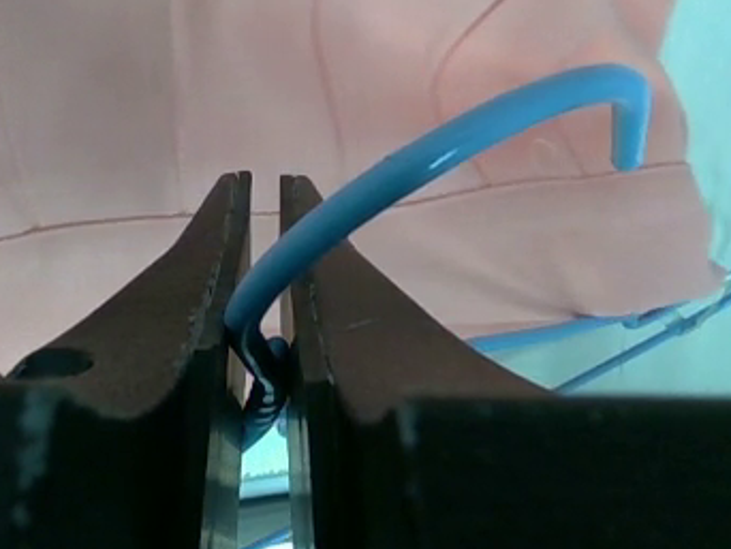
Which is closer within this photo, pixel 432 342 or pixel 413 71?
pixel 432 342

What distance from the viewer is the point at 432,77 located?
21.2 cm

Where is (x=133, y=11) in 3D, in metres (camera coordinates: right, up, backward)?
(-0.056, 0.065, -0.178)

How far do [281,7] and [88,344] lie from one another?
0.142 m

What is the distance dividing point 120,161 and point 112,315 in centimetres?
13.3

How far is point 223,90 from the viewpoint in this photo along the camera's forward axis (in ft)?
0.646

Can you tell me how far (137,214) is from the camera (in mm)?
211

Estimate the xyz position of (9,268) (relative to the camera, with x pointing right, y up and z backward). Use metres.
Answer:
(-0.098, 0.002, -0.205)

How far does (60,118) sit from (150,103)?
0.077 ft

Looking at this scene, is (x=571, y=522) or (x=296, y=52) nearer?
(x=571, y=522)

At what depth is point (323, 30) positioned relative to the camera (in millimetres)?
196

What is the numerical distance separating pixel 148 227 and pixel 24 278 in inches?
1.48

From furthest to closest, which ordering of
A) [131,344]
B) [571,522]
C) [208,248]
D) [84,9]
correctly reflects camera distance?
[84,9]
[208,248]
[131,344]
[571,522]

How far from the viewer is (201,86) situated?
0.195 m

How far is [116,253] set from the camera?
0.212 metres

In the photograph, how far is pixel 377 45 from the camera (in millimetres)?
203

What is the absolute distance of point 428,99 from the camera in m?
0.214

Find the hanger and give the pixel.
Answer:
(490, 127)
